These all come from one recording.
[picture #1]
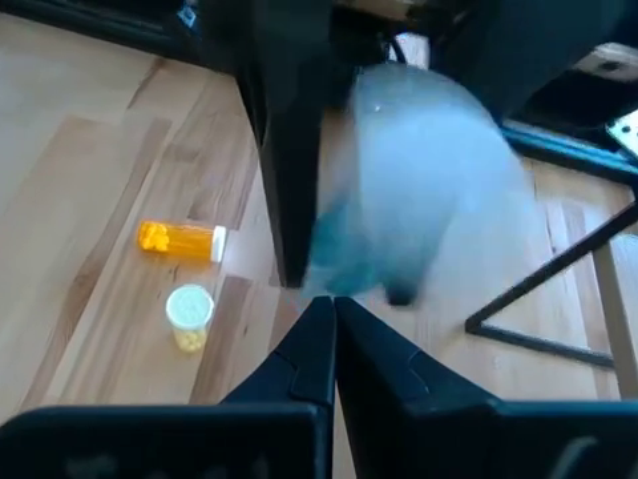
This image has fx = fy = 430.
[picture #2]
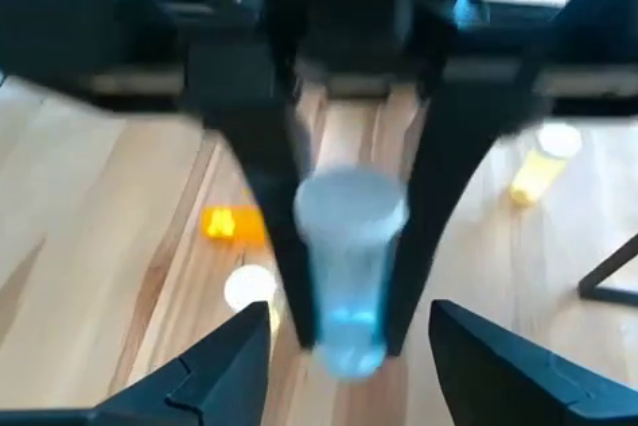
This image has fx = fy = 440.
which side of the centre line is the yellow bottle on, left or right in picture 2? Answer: right
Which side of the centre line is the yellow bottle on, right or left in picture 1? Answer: left
